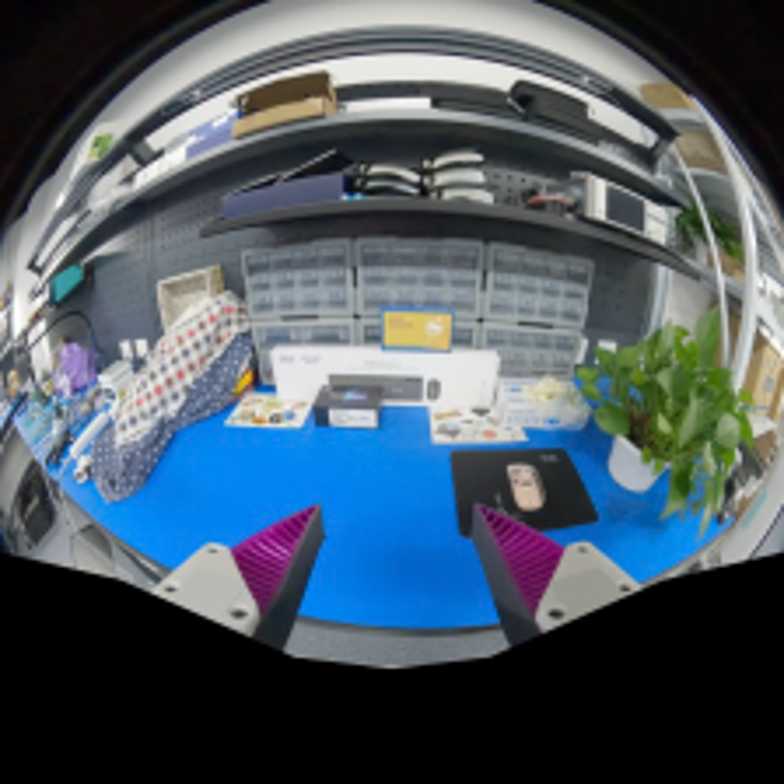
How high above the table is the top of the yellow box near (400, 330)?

It reaches 22.4 centimetres.

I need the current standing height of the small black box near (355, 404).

It's 5.6 centimetres tall.

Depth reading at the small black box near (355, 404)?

Maybe 65.5 centimetres.

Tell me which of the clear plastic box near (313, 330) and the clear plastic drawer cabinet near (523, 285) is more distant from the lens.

the clear plastic box

